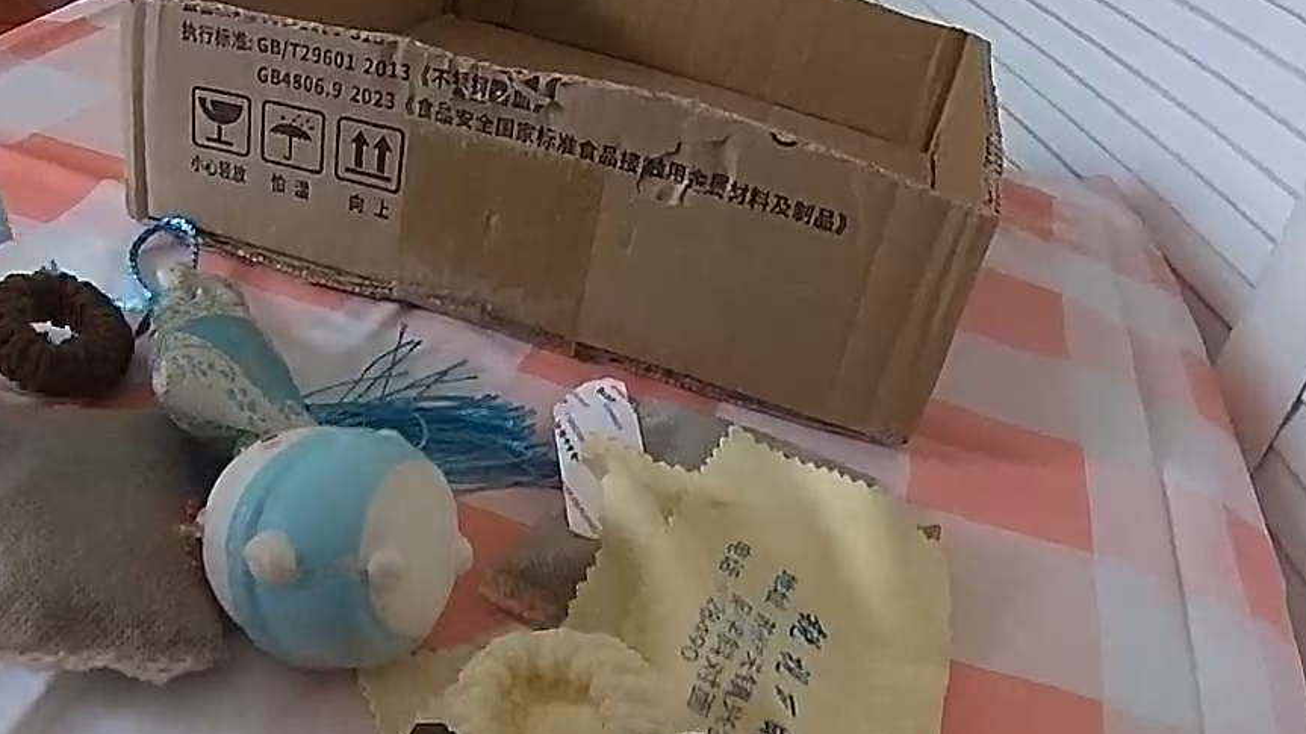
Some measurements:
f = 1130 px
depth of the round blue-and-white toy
19.2 cm
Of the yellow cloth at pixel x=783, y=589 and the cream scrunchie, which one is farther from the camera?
The yellow cloth
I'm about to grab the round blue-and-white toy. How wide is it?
4.8 cm
